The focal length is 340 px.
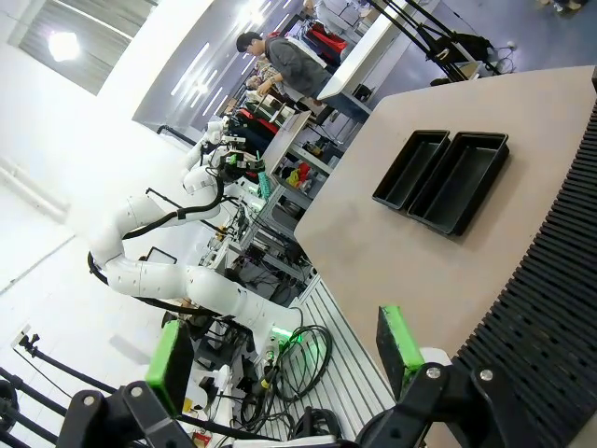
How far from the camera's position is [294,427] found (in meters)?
0.741

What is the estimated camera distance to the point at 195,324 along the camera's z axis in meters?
2.926

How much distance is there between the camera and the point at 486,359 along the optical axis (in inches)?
12.13

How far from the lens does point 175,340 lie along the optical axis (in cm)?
11.6

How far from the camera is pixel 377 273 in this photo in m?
0.626

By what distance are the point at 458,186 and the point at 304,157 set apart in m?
2.117

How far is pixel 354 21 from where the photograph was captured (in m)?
4.791

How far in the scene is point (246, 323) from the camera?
102.8 centimetres

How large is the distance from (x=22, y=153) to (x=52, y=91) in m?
0.922

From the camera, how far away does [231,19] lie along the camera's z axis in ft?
15.077

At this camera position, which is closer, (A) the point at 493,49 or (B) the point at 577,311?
(B) the point at 577,311

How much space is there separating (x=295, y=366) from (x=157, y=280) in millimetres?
475

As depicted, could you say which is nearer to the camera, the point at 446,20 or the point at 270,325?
the point at 270,325

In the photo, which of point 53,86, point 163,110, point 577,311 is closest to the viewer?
point 577,311

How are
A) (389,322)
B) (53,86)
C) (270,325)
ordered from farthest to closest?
(53,86)
(270,325)
(389,322)

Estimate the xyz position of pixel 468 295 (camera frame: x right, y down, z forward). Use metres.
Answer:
(0.226, 0.085, 0.407)

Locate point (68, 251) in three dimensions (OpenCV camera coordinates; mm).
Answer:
(-2739, 238, 3361)

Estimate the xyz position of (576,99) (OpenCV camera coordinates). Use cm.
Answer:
(42.3, -20.2, 36.1)

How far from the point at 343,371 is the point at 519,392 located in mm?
564

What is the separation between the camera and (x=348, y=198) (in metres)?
0.933

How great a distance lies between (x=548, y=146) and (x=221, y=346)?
3.668m

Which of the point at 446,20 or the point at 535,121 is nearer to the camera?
the point at 535,121

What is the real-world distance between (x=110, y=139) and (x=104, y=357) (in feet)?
8.521
